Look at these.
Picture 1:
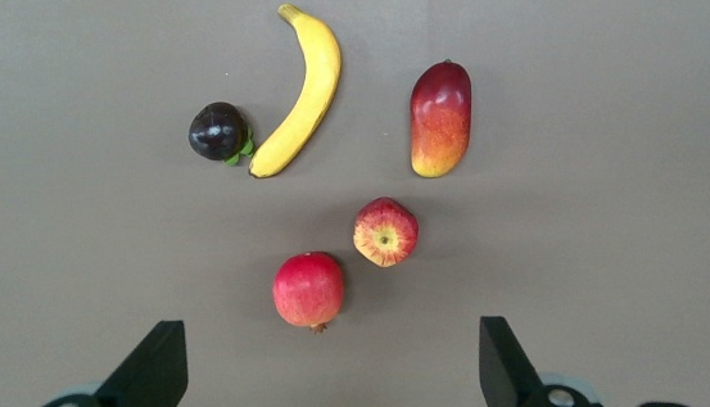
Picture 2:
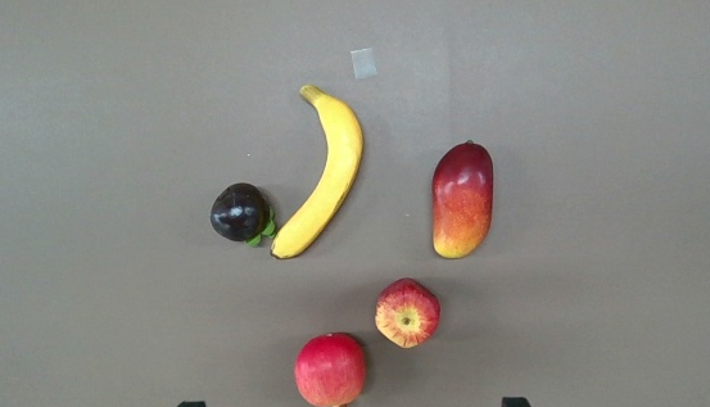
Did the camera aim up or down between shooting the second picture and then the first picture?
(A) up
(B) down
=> (B)
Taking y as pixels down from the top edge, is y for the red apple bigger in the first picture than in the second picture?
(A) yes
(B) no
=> (B)
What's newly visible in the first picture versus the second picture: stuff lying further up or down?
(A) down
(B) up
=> (A)
